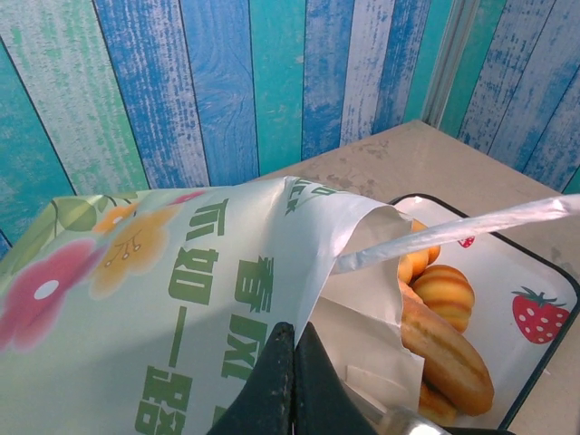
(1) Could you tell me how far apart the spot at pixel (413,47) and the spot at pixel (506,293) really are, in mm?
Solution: It comes to 499 millimeters.
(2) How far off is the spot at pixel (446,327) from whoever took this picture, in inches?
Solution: The camera is 13.9 inches from the spot at pixel (446,327).
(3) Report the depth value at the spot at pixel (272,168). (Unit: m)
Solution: Looks like 0.655 meters.
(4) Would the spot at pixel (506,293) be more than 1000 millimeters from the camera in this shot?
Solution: no
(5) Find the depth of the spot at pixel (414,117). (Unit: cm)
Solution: 82.7 centimeters, roughly.
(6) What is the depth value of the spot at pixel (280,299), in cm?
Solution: About 11.6 centimeters.
